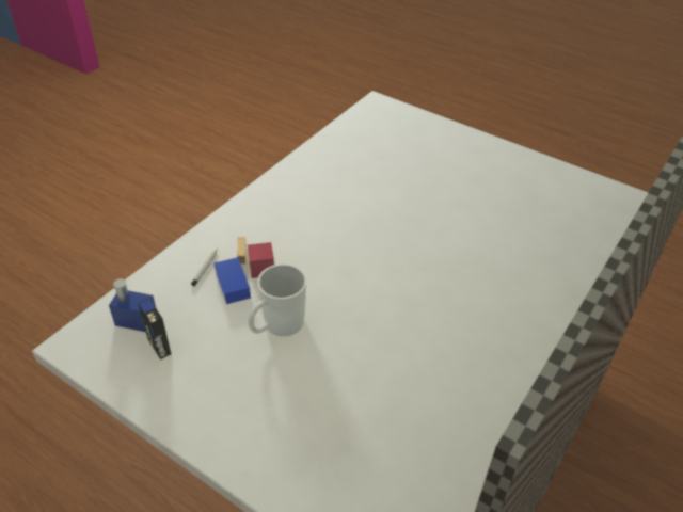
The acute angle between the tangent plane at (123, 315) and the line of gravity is 0 degrees.
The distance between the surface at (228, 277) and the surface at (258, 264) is 6 centimetres.
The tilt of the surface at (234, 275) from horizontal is 0 degrees.
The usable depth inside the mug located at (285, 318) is 10 centimetres.
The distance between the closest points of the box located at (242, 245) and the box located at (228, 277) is 1 centimetre.
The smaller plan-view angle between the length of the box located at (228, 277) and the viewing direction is 22 degrees.
